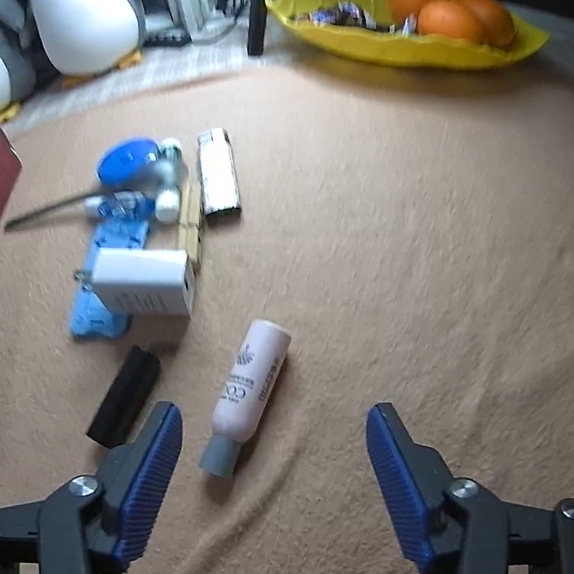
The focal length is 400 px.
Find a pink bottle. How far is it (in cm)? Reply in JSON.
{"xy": [249, 392], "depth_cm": 16.6}
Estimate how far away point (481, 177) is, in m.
0.24
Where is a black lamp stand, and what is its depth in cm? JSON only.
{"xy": [258, 18], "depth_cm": 31.8}
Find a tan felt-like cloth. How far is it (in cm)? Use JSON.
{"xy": [495, 261], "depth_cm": 20.5}
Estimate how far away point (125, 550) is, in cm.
6.3
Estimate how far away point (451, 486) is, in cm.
7.5
